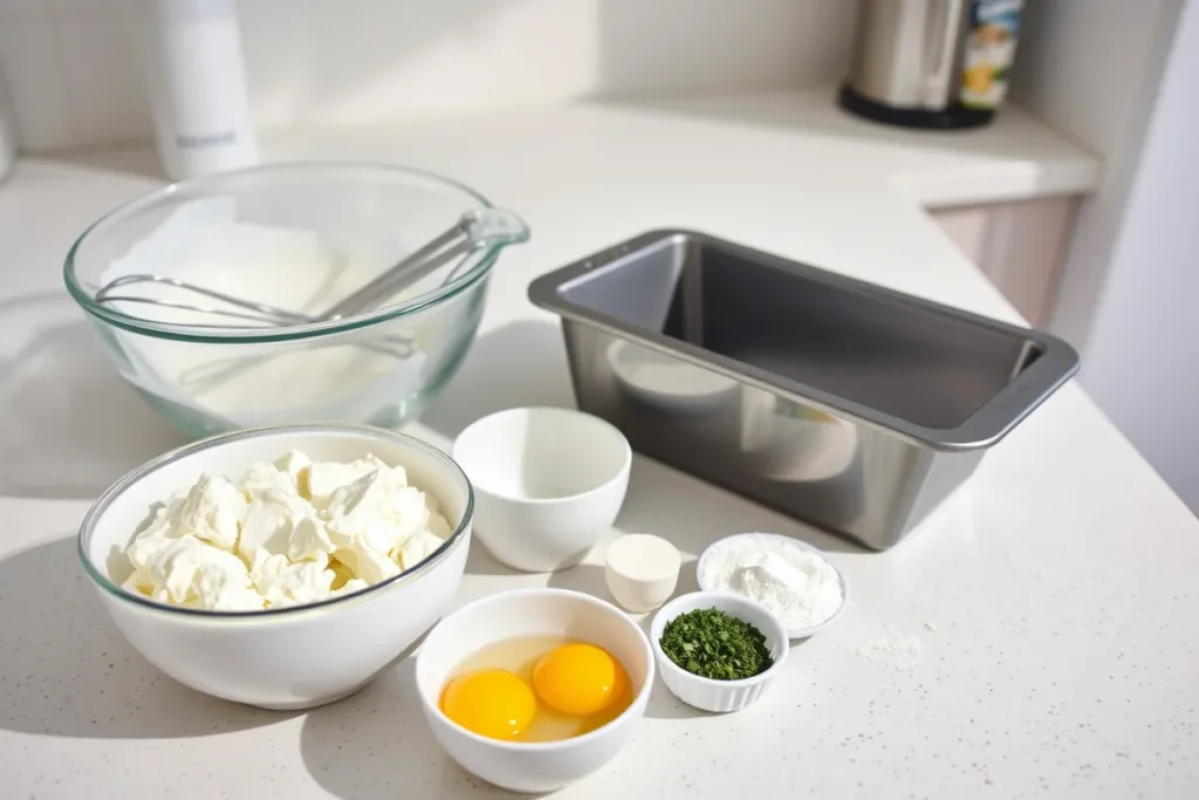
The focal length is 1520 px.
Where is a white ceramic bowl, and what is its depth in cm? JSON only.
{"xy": [299, 631], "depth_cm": 60.6}
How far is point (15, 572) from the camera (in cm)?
71.9
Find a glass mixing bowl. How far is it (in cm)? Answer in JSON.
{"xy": [297, 275], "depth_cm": 85.7}
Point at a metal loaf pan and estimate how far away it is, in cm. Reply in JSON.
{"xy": [793, 380], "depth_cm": 80.8}
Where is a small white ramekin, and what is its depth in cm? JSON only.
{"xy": [789, 544], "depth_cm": 72.2}
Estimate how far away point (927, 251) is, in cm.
101.7
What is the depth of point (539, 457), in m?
0.78
